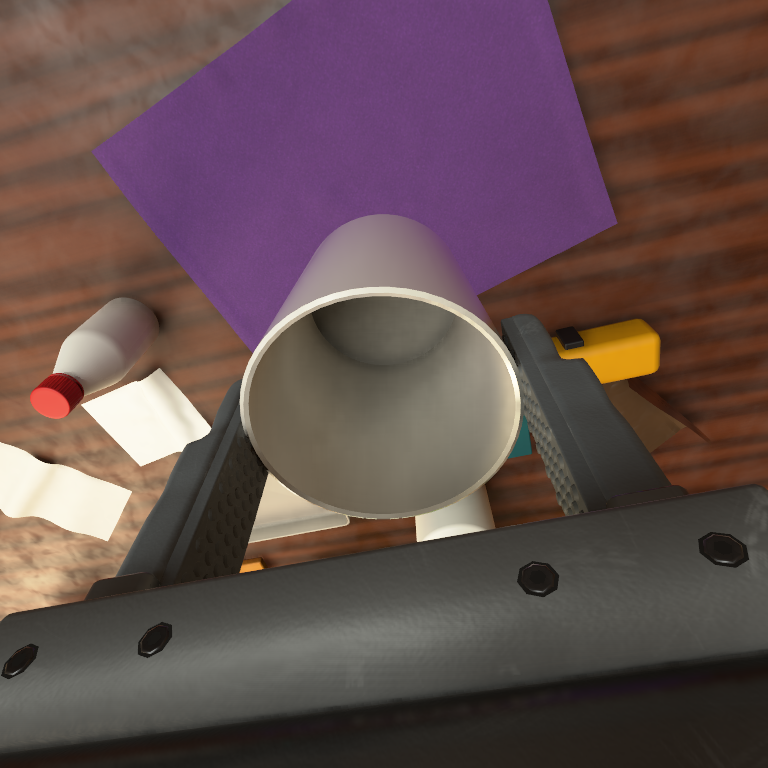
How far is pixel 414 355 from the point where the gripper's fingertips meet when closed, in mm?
60

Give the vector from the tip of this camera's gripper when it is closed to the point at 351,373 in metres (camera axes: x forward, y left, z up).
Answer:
(0.050, 0.013, 0.001)

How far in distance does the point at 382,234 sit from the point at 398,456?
0.240ft

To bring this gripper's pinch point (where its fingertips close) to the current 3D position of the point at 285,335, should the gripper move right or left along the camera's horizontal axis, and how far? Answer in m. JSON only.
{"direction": "left", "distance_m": 0.032}

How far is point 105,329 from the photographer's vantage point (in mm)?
471

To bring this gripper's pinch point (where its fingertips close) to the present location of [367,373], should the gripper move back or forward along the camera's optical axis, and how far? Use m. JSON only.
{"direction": "forward", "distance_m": 0.054}

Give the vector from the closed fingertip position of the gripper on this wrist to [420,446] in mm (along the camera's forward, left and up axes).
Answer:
(15, -12, -24)

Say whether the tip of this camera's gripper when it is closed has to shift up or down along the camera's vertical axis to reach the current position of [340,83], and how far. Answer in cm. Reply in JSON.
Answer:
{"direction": "up", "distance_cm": 25.4}

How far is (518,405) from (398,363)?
93mm

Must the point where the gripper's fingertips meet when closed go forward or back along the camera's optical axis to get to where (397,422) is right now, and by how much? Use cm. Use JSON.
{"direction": "forward", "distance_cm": 2.9}

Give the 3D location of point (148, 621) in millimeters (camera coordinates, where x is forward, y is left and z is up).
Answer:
(69, 33, -33)

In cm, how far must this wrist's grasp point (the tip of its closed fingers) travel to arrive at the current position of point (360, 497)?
3.9

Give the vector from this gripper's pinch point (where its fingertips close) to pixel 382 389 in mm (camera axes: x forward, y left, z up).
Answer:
(46, 1, -5)

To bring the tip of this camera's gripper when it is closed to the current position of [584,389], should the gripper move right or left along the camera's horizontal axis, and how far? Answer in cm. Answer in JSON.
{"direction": "right", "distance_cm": 4.3}

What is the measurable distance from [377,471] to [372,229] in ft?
0.263

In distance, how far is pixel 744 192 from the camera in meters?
0.474

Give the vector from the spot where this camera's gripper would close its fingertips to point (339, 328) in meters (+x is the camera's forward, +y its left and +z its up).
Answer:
(0.052, 0.019, 0.020)

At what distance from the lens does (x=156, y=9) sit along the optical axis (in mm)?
401

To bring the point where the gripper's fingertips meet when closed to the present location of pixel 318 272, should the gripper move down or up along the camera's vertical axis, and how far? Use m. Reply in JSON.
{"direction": "up", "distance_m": 0.028}

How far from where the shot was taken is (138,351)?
0.502 m
